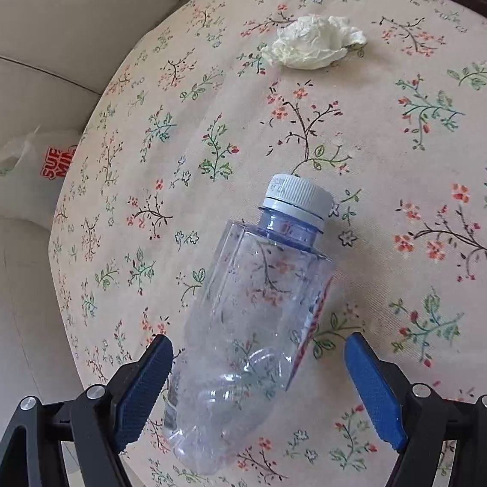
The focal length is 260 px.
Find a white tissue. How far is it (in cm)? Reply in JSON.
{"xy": [305, 49], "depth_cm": 12.5}
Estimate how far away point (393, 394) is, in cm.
7.2
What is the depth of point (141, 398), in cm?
7.9
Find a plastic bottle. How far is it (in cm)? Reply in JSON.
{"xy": [250, 327], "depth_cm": 11.3}
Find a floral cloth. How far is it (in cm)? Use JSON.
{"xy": [459, 157], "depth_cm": 10.7}
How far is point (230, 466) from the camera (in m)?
0.176
